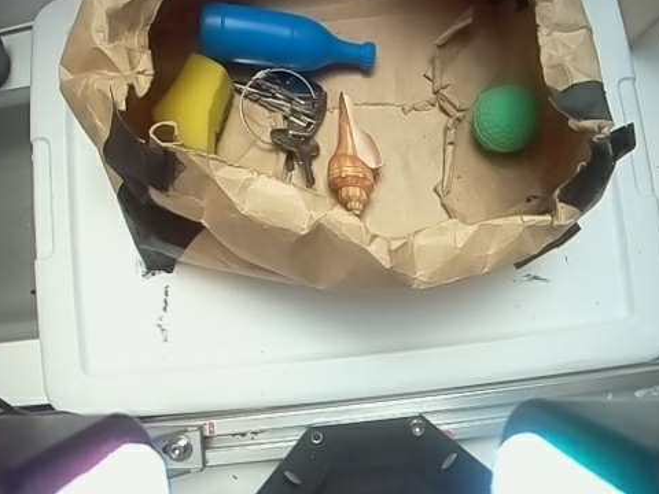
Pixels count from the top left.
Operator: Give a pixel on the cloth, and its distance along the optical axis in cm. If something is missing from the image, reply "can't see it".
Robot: can't see it
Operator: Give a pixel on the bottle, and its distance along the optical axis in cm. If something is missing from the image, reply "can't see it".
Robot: (284,40), 28.3 cm
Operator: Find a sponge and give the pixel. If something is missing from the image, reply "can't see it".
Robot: (191,100)
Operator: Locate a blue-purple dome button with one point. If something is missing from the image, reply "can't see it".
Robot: can't see it
